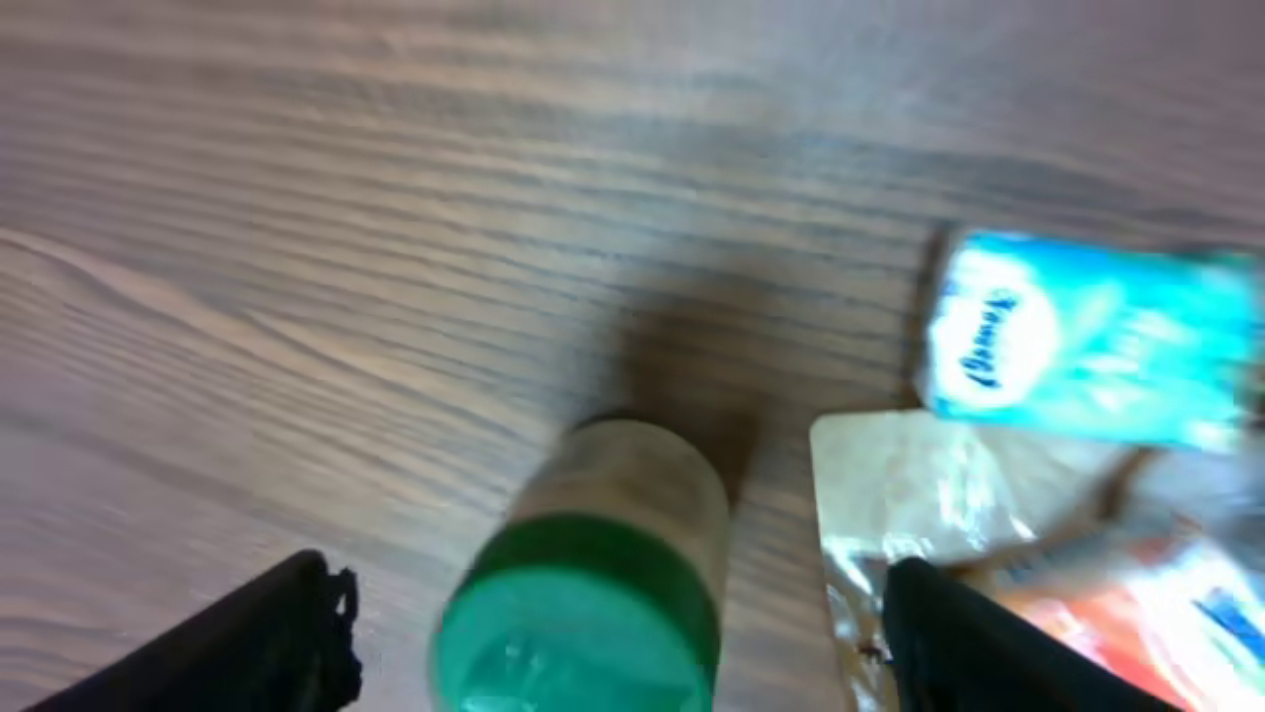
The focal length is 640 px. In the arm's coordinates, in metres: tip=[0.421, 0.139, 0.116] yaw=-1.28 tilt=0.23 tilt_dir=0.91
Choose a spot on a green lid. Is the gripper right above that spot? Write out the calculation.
Green lid: pixel (578, 625)
Where the gripper would land: (677, 373)
Gap right in the image ≈ -0.011 m
Gap up in the image ≈ -0.021 m
Image right, in the arm's axes = (cos(yaw), sin(yaw)) = (cos(-1.28), sin(-1.28)) = (0.287, -0.958)
Image up, in the arm's axes = (-sin(yaw), cos(yaw)) = (0.958, 0.287)
Move = gap right × image right + gap up × image up = -0.011 × (0.287, -0.958) + (-0.021) × (0.958, 0.287) = (-0.023, 0.005) m
New position = tip + move = (0.421, 0.139) + (-0.023, 0.005) = (0.398, 0.144) m
Length of the move = √((-0.023)² + 0.005²) = 0.024 m
Lined up (within 0.02 m)? 0.024 ≥ 0.02, so no
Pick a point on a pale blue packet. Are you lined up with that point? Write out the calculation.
Pale blue packet: pixel (1092, 339)
Where the gripper would land: (677, 373)
Gap right in the image ≈ 0.105 m
Gap up in the image ≈ 0.023 m
Image right, in the arm's axes = (cos(yaw), sin(yaw)) = (cos(-1.28), sin(-1.28)) = (0.287, -0.958)
Image up, in the arm's axes = (-sin(yaw), cos(yaw)) = (0.958, 0.287)
Move = gap right × image right + gap up × image up = 0.105 × (0.287, -0.958) + 0.023 × (0.958, 0.287) = (0.052, -0.094) m
New position = tip + move = (0.421, 0.139) + (0.052, -0.094) = (0.473, 0.045) m
Length of the move = √(0.052² + (-0.094)²) = 0.107 m
Lined up (within 0.02 m)? 0.107 ≥ 0.02, so no
